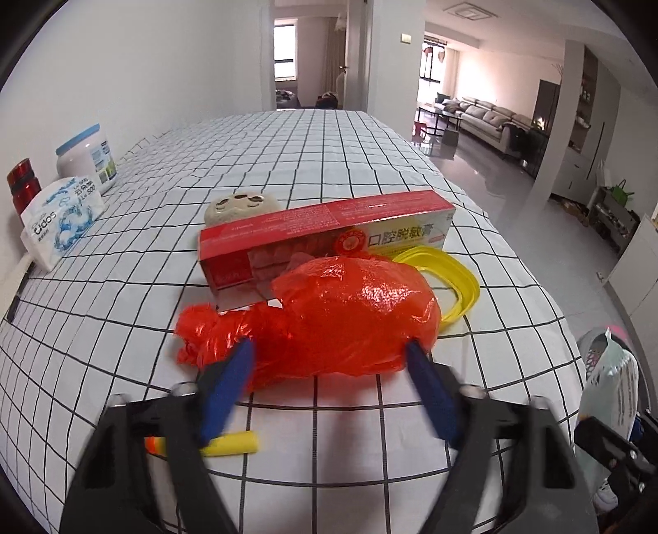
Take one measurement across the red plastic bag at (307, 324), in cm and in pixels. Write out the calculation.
Actual span ≈ 5.7 cm
Opposite edges: (300, 266), (314, 374)
Apparent span = √((314 - 300)² + (374 - 266)²) = 109 px
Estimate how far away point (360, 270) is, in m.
0.12
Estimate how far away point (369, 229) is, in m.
0.18
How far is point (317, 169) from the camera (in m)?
0.37
